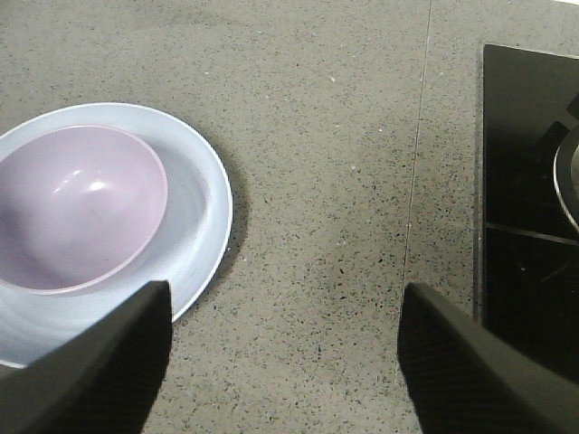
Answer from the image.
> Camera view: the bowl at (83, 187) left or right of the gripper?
left
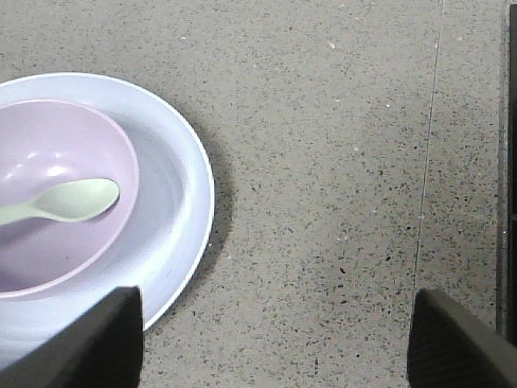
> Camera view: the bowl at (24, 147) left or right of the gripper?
left
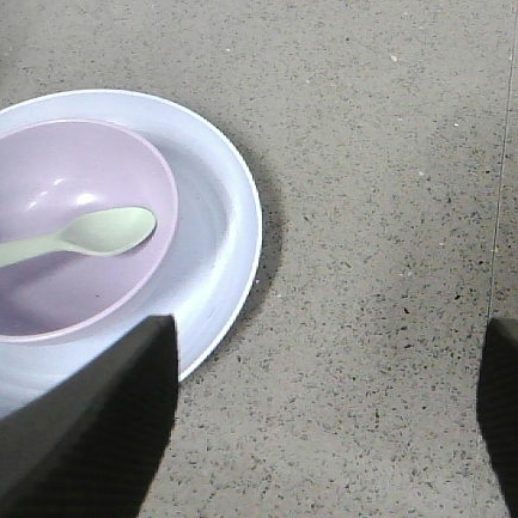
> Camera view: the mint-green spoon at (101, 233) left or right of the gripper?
left
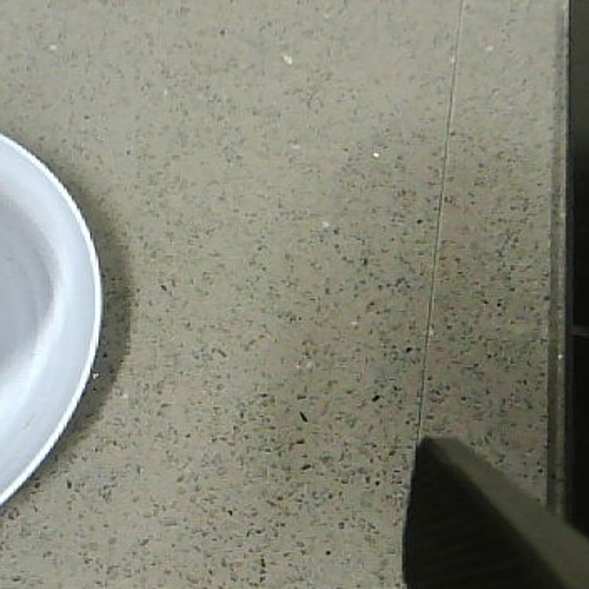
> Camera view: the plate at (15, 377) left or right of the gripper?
left
